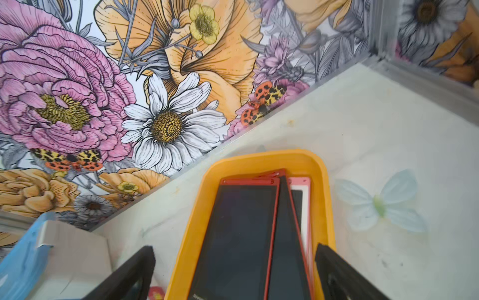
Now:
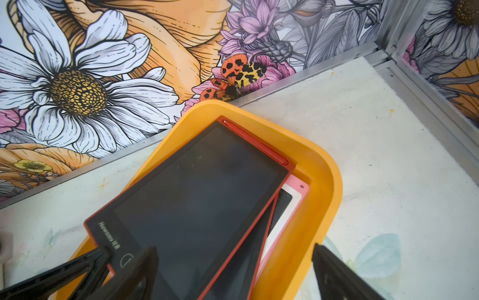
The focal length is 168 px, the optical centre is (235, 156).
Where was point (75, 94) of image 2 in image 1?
[164, 127]
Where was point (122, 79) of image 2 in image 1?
[192, 112]
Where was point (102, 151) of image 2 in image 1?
[172, 170]
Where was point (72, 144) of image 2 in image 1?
[155, 165]
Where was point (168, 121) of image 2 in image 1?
[219, 139]
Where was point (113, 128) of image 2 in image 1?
[182, 149]
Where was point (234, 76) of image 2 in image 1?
[264, 97]
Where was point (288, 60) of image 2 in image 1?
[302, 78]
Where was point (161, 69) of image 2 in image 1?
[216, 101]
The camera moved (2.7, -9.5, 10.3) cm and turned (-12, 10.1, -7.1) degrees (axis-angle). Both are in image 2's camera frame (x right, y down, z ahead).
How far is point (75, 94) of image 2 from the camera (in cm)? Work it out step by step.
Match in image 1: (164, 127)
Lens distortion: small
Without the rotation = (164, 127) rotated by (12, -10.1, 7.1) degrees = (126, 71)
Shift in x = 126 - 75 = 51 px
Pixels from centre = 126 - 235 = -109 px
Depth = (focal length * move right - pixels from centre * move ahead) / shift = (168 * 2.7 - (-109) * 10.3) / 51 = (453.6 - (-1122.7)) / 51 = 1576.3 / 51 = 30.9 cm
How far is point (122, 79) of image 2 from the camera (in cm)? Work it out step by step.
Match in image 1: (192, 112)
Lens distortion: small
Without the rotation = (192, 112) rotated by (12, -10.1, 7.1) degrees = (162, 59)
Shift in x = 162 - 122 = 40 px
Pixels from centre = 162 - 235 = -73 px
Depth = (focal length * move right - pixels from centre * move ahead) / shift = (168 * 2.7 - (-73) * 10.3) / 40 = (453.6 - (-751.9)) / 40 = 1205.5 / 40 = 30.1 cm
